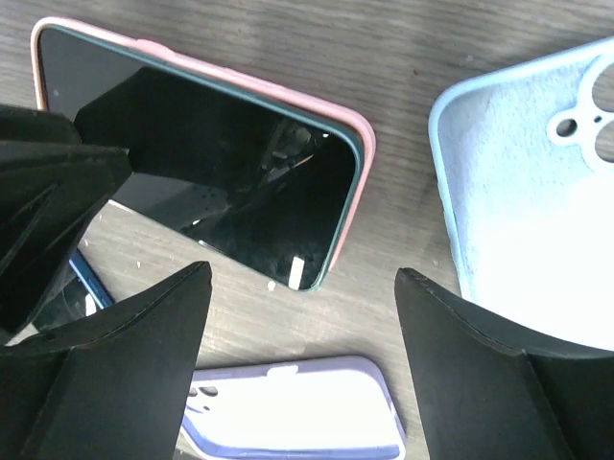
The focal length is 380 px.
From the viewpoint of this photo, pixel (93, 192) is 14.4 centimeters away.
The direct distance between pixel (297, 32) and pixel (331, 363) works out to 15.9 centimeters.
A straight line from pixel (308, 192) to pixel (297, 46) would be 5.5 centimeters long.
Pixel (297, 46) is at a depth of 14.0 centimeters.
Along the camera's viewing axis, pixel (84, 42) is 14.8 centimeters out.
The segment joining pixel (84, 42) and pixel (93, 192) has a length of 6.0 centimeters.
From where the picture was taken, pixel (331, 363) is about 20.1 centimeters away.
